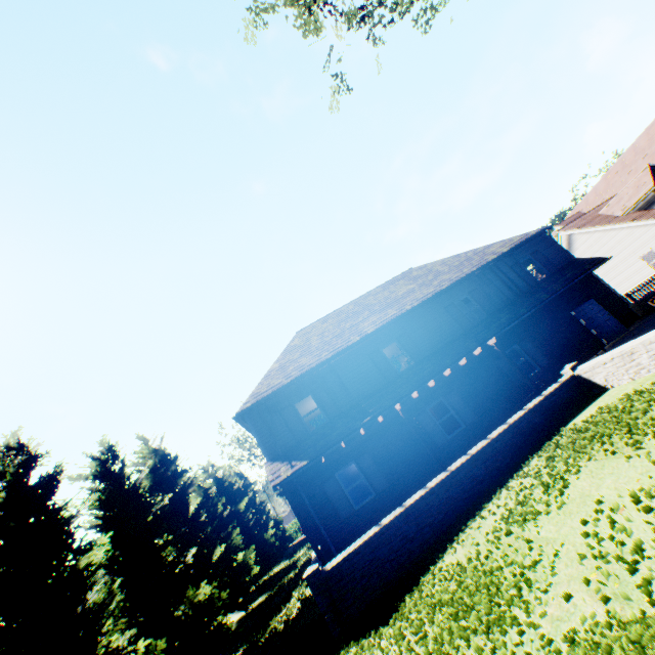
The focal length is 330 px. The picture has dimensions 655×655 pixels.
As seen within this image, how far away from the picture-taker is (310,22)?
10547mm

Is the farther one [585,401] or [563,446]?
[585,401]

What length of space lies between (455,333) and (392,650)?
43.5 ft

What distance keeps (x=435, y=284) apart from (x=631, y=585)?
1648cm

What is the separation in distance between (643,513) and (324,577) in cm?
674

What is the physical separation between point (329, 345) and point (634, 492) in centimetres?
1331

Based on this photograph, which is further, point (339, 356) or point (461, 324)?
point (461, 324)

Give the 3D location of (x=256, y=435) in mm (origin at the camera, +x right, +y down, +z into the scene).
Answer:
(-3117, 4732, 14352)

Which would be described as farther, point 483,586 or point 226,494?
point 226,494

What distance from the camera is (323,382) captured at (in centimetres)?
1550

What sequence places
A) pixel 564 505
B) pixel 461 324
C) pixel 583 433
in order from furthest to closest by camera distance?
pixel 461 324 → pixel 583 433 → pixel 564 505

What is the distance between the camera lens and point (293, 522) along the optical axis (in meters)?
73.8

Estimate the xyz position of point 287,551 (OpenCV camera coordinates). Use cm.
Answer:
(-309, 1707, 2500)

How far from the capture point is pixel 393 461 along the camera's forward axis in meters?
14.0

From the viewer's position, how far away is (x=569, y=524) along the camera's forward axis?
534cm

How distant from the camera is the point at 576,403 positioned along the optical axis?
10.1 m

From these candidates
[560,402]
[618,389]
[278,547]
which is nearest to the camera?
[618,389]

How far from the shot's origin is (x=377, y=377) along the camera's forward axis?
51.4ft

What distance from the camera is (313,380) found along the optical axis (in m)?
15.5

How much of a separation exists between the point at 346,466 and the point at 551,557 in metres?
9.53

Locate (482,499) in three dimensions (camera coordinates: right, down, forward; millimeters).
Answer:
(4106, 4566, 8672)

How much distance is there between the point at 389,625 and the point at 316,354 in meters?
11.3

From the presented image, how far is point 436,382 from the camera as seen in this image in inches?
536
